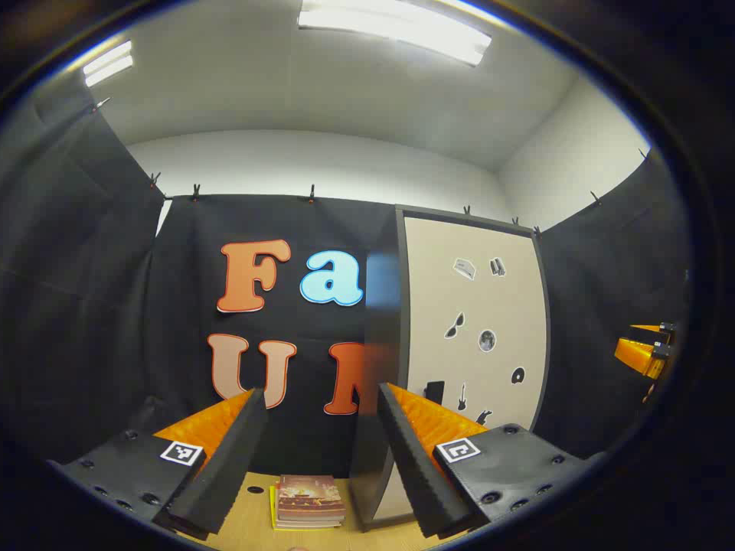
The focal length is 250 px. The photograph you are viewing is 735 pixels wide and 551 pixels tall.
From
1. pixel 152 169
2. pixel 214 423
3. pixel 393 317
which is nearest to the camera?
pixel 214 423

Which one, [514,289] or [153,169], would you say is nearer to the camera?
[514,289]

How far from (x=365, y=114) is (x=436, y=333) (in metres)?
1.939

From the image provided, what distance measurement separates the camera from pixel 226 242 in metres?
0.785

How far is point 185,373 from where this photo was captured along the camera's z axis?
0.603 metres

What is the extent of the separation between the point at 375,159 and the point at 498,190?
123.4cm

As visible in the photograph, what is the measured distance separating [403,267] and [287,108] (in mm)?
1949

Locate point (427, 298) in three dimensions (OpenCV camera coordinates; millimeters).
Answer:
(103, 44, 407)

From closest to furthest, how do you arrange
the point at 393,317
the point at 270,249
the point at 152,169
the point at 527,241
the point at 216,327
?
1. the point at 393,317
2. the point at 527,241
3. the point at 216,327
4. the point at 270,249
5. the point at 152,169

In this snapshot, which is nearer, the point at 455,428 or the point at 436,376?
the point at 455,428

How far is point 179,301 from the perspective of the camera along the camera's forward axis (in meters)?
0.662

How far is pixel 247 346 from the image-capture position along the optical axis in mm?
671

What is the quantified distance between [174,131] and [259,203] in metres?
1.840

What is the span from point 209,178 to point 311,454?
197.9 centimetres

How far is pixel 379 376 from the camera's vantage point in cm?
47.4

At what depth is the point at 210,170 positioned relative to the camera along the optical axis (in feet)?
4.607

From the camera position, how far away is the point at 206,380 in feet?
2.022

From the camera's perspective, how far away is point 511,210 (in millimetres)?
1856

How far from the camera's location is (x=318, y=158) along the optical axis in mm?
1673

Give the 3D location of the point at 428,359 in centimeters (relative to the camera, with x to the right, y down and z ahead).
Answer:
(10.4, 15.3, 37.1)

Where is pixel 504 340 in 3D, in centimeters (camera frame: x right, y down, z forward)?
(27.8, 14.1, 41.6)

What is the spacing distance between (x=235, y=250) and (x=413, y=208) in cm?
64.5

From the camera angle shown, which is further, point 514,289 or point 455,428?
point 514,289
